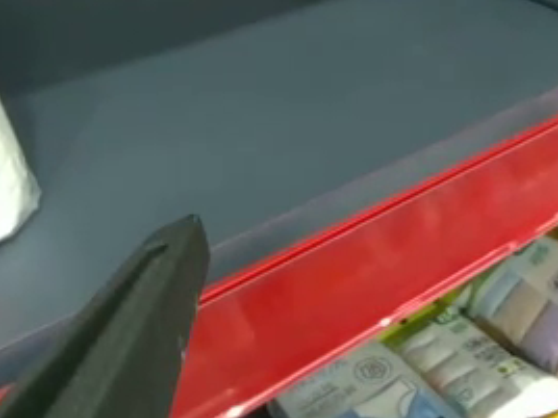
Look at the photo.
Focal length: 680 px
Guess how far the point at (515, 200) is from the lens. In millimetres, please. Approx. 252mm
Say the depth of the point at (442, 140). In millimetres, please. Approx. 238mm
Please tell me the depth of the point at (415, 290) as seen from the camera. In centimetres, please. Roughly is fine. Approx. 23cm
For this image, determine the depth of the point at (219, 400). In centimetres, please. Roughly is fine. Approx. 21cm
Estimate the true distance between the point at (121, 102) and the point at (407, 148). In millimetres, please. Approx. 129mm
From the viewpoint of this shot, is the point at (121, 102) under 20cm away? No
